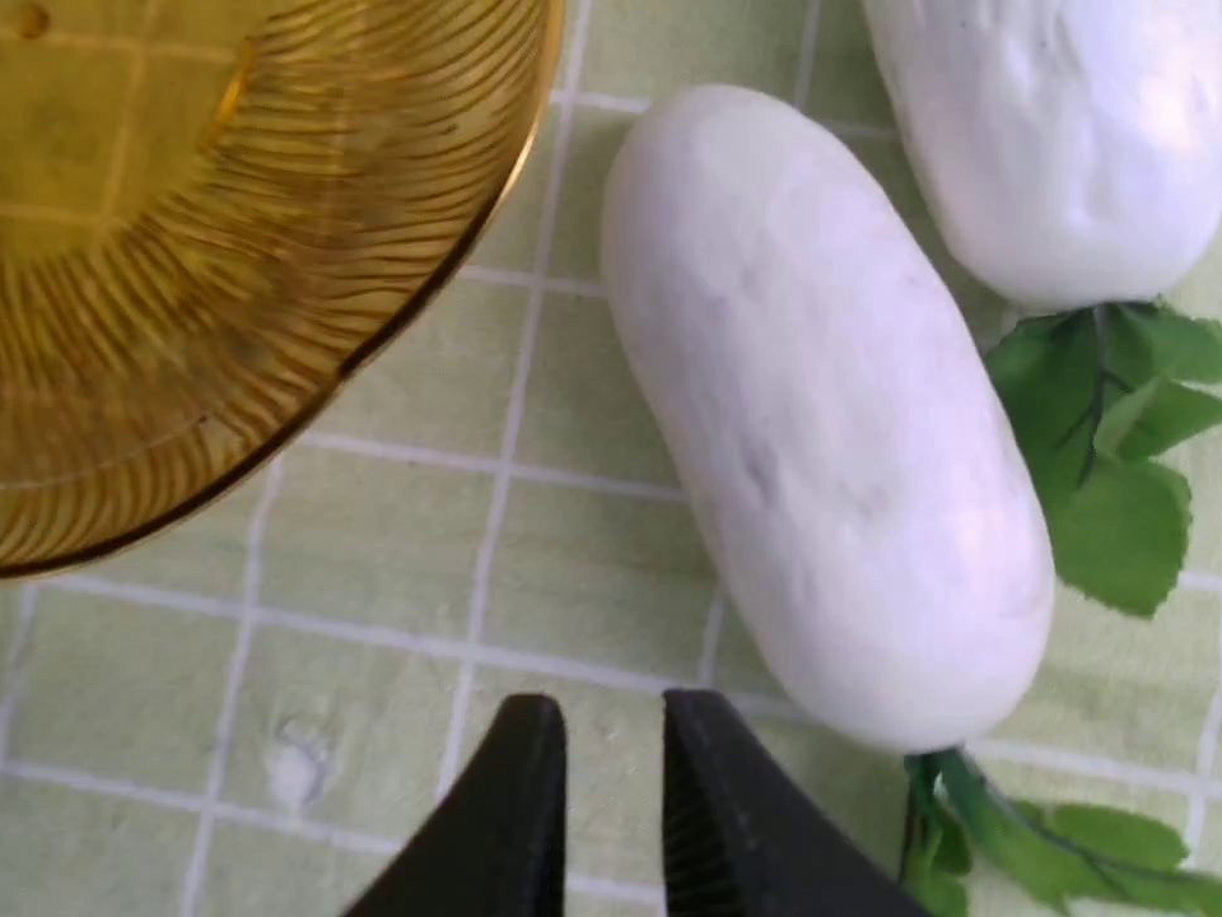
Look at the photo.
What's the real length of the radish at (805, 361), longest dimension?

That's around 4.8 inches.

